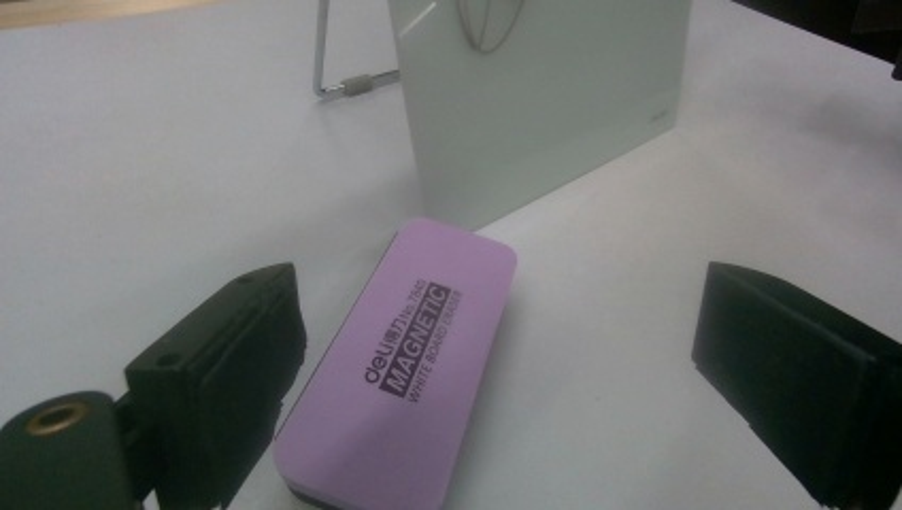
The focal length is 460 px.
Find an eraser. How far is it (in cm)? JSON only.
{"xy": [371, 434], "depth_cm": 13.4}
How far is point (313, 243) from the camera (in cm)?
21.5
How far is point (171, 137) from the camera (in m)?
0.25
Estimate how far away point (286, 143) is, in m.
0.26
